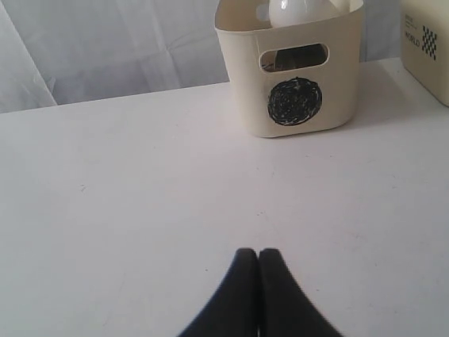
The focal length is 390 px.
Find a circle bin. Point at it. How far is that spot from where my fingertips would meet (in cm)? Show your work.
Where the fingertips would meet: at (258, 276), depth: about 12.0 cm
Circle bin: at (309, 97), depth: about 47.0 cm
Ahead = object depth - fingertip depth = 47.0 - 12.0 = 35.0 cm
Right of the fingertips: about 6.7 cm
Down from the fingertips: about -12.3 cm
Distance = sqrt(ahead^2 + right^2 + down^2) = sqrt(35.0^2 + 6.7^2 + (-12.3)^2) = 37.7 cm
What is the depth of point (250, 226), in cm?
38.2
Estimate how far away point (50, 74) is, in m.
0.774
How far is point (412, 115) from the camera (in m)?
0.513
